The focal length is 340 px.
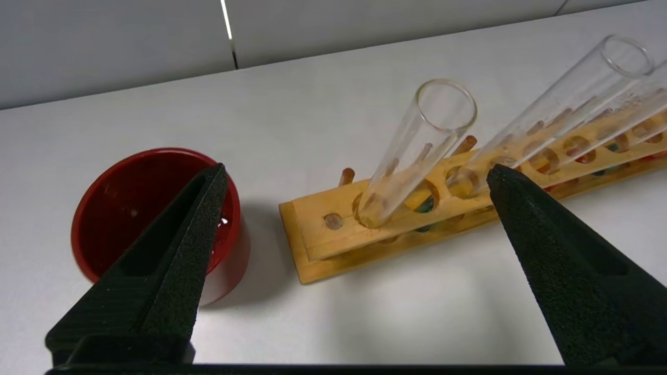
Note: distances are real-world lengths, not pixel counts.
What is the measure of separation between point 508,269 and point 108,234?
0.283m

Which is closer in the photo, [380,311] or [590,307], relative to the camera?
[590,307]

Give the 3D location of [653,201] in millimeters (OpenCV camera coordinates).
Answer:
(303, 16, 312)

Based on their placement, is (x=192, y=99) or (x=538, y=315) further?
(x=192, y=99)

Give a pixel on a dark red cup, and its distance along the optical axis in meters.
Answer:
[124, 208], 0.196 meters

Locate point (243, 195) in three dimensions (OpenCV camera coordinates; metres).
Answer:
(-0.071, 0.009, 0.276)

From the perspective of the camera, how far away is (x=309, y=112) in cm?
31.7

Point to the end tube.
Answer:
(417, 146)

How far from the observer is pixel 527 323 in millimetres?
252

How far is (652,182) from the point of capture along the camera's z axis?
32.2 centimetres

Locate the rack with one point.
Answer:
[323, 237]

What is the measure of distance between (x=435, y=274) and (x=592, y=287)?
0.196m

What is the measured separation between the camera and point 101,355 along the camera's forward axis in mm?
59

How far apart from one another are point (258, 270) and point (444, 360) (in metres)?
0.148

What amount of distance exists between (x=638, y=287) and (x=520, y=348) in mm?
211

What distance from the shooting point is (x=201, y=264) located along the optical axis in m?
0.098

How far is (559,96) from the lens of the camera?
0.413 ft

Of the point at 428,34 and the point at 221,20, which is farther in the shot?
the point at 428,34

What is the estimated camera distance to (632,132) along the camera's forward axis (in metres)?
0.226

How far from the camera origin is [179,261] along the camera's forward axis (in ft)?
0.274
